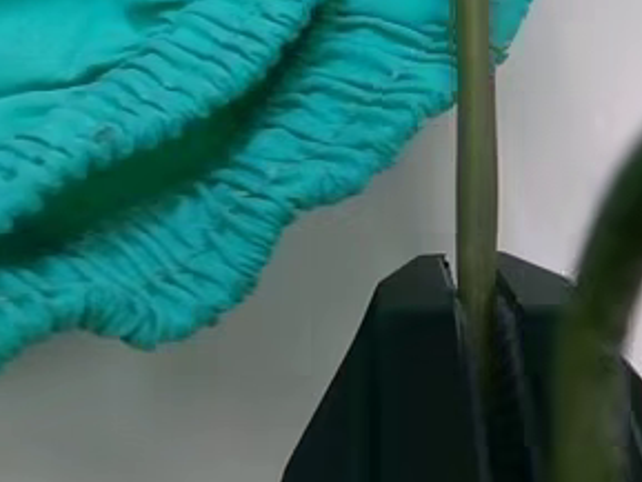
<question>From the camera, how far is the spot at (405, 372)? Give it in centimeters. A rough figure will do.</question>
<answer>Approximately 7 centimeters.</answer>
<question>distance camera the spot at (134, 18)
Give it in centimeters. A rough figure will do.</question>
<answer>11 centimeters, roughly.</answer>
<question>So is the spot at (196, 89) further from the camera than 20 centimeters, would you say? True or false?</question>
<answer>False.</answer>
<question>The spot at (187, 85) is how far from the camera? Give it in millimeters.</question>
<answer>It's 92 millimeters away.</answer>
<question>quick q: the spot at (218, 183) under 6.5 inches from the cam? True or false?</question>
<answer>True.</answer>
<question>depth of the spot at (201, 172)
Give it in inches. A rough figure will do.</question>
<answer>I'd estimate 4 inches.</answer>
